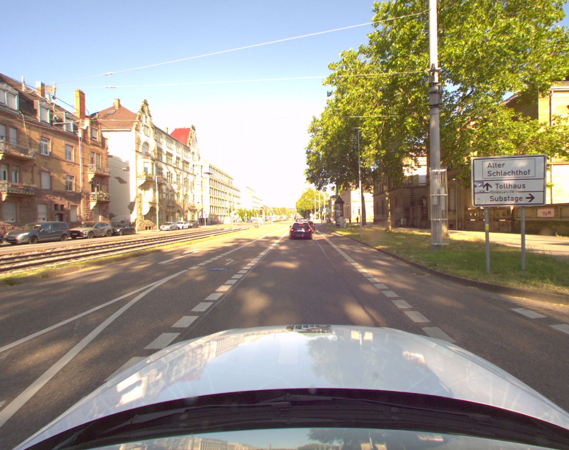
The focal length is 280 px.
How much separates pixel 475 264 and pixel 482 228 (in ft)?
53.9

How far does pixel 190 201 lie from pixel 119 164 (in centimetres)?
2306

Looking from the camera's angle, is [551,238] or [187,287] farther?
[551,238]

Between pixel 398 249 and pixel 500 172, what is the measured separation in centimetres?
643

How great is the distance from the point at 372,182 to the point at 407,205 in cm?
712

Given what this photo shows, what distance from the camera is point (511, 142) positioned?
13.1 m

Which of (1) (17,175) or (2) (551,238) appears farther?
(1) (17,175)

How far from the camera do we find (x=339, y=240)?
69.1 feet

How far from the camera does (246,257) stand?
39.4 ft

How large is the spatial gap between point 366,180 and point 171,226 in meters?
32.5

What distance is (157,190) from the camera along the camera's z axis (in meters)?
50.0

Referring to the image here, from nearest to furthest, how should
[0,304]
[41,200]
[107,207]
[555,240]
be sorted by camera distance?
1. [0,304]
2. [555,240]
3. [41,200]
4. [107,207]

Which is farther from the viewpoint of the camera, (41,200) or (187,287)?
(41,200)

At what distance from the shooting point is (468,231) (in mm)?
20789

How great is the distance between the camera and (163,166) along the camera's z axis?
181 feet

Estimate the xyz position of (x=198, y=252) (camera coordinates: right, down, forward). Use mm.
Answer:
(-4146, 1302, 14043)

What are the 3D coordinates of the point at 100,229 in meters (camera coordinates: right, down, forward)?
(-19.58, 0.45, 31.46)

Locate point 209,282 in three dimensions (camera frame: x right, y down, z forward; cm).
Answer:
(-185, 142, 719)

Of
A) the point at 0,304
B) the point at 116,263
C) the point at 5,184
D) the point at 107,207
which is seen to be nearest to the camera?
the point at 0,304

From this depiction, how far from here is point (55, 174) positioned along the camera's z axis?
31679mm

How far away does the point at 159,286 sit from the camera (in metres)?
6.95

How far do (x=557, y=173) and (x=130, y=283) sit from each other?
24.4 meters

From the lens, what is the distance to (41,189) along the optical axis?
3008 centimetres
